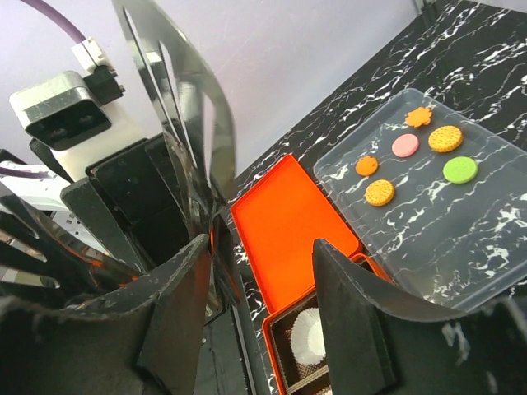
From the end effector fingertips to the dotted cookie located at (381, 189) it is 436 mm.
